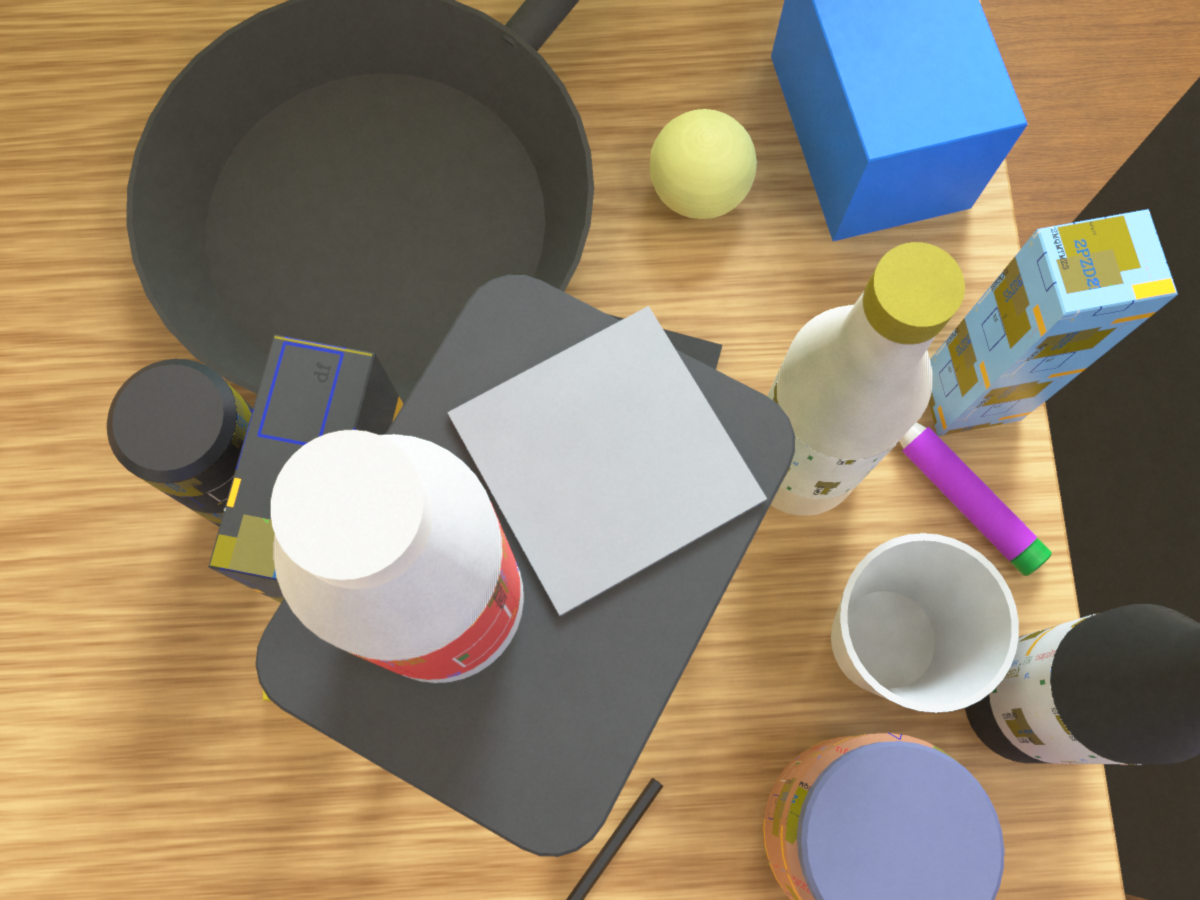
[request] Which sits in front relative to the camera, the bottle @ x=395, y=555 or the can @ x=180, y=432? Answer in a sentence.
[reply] The bottle is closest.
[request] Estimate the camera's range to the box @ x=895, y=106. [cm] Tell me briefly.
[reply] 55.9 centimeters or so.
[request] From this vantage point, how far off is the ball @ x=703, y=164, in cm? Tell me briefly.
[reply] About 59.1 centimeters from the camera.
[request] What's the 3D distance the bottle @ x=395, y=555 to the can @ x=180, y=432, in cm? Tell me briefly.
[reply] Close to 27.9 centimeters.
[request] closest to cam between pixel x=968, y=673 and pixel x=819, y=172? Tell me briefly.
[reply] Pixel x=968, y=673, by the look of it.
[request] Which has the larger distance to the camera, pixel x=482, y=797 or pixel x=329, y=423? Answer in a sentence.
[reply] That would be pixel x=329, y=423.
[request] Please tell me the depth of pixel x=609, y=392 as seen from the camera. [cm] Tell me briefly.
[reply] Looks like 37.6 centimeters.
